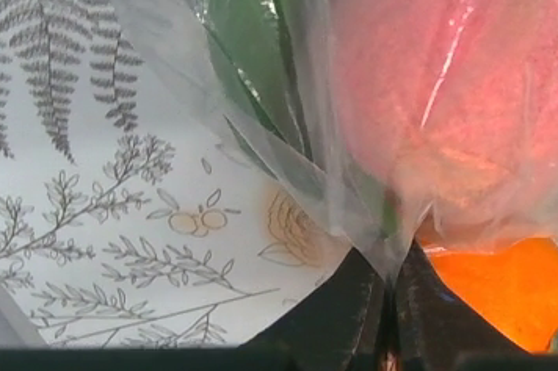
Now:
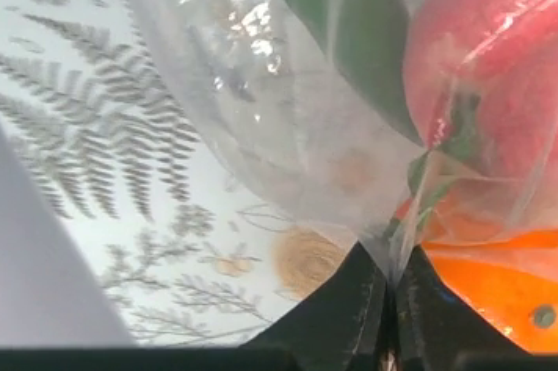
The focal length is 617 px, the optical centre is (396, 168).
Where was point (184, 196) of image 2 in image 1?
[130, 122]
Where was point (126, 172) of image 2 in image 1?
[34, 86]
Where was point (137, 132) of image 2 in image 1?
[55, 18]
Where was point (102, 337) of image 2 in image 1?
out of view
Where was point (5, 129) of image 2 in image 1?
out of view
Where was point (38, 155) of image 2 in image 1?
out of view
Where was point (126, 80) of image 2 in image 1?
out of view
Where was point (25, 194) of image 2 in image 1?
out of view
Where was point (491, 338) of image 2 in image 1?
on the gripper
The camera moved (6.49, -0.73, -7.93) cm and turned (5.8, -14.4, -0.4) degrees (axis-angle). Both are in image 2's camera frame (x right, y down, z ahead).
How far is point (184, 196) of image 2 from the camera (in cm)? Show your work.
Match in image 1: (130, 122)
Lens distortion: small
With the camera's turn undone = (130, 122) rotated by (-5.8, 14.4, 0.4) degrees = (300, 185)
Disparity in x = 300 − 184 = 116 px
Pixels from centre = 300 − 396 = -96 px
Depth = (focal length × move right − pixels from centre × move ahead) ÷ disparity = (617 × 6.49 − (-96) × (-7.93)) ÷ 116 = (4004.33 − 761.28) ÷ 116 = 3243.05 ÷ 116 = 28.0 cm
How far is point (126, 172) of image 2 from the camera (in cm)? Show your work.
Match in image 1: (34, 86)
Lens distortion: small
With the camera's turn undone = (34, 86) rotated by (-5.8, 14.4, 0.4) degrees = (221, 153)
Disparity in x = 221 − 126 = 95 px
Pixels from centre = 221 − 396 = -175 px
Depth = (focal length × move right − pixels from centre × move ahead) ÷ disparity = (617 × 6.49 − (-175) × (-7.93)) ÷ 95 = (4004.33 − 1387.75) ÷ 95 = 2616.58 ÷ 95 = 27.5 cm
